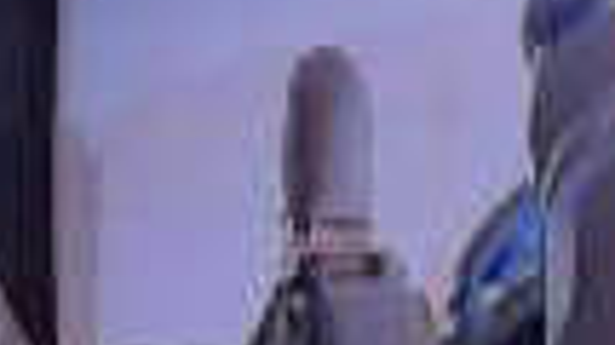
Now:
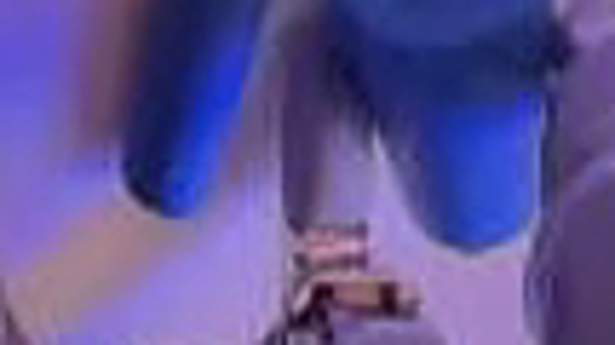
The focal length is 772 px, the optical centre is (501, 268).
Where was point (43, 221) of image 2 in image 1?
out of view
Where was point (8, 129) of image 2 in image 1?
out of view
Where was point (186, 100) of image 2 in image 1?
out of view
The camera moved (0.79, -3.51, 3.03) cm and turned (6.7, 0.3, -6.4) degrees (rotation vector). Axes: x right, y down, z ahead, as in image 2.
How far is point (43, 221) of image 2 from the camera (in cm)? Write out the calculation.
Match in image 1: out of view, so can't triangulate
Depth by eye ~ 10.9 cm
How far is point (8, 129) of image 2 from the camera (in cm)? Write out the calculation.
Match in image 1: out of view, so can't triangulate
Depth by eye ~ 9.4 cm
